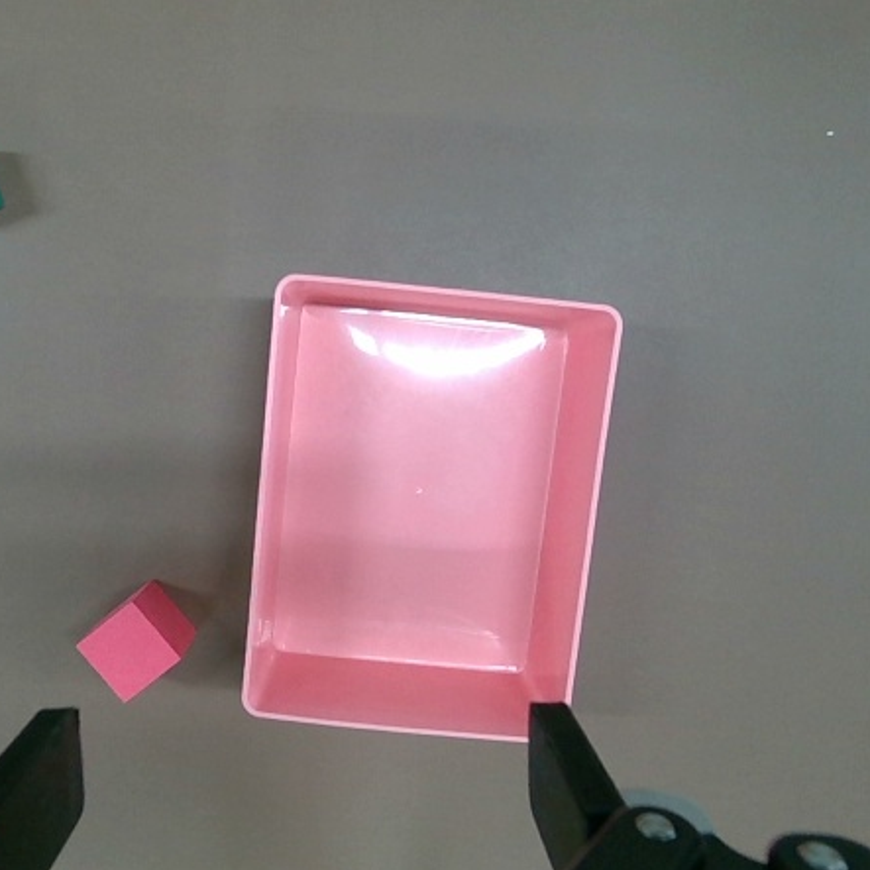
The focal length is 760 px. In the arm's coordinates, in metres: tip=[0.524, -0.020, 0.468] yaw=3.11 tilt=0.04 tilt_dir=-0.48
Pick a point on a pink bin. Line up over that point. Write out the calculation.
Pink bin: at (588, 499)
Going straight down, the gripper lands at: (356, 456)
Error right in the image ~ 0.167 m
Error up in the image ~ -0.023 m
Image right, in the arm's axes = (cos(yaw), sin(yaw)) = (cos(3.11), sin(3.11)) = (-1.000, 0.032)
Image up, in the arm's axes = (-sin(yaw), cos(yaw)) = (-0.032, -1.000)
Move = error right * image right + error up * image up = 0.167 * (-1.000, 0.032) + (-0.023) * (-0.032, -1.000) = (-0.166, 0.028) m
Goal = tip + move = (0.524, -0.020) + (-0.166, 0.028) = (0.358, 0.008) m
Length of the move = sqrt((-0.166)**2 + 0.028**2) = 0.168 m
Lined up before the move (within 0.02 m)? 0.168 >= 0.02, so no
